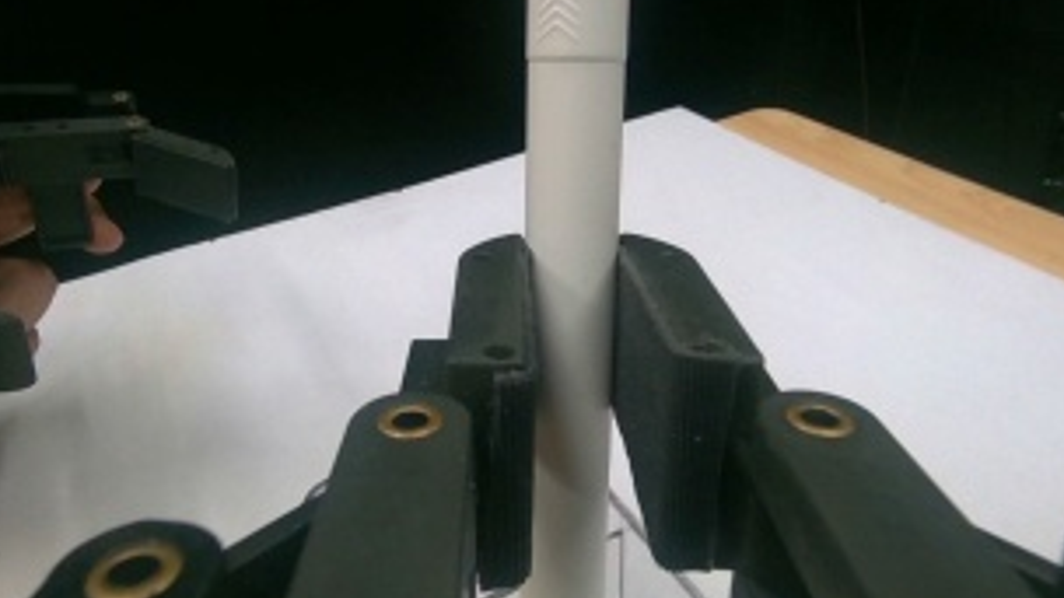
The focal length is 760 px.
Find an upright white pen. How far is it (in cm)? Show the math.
Pixel: (572, 253)
Opposite edges: (530, 250), (614, 252)
Apparent span = √((614 − 530)² + (252 − 250)²) = 84 px
Actual span ≈ 1.0 cm
Distance = focal length × actual span ÷ apparent span = 760 × 1.0 ÷ 84 = 9.0 cm
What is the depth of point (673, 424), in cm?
7.4
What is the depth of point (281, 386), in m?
0.368
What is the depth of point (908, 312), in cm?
38.0
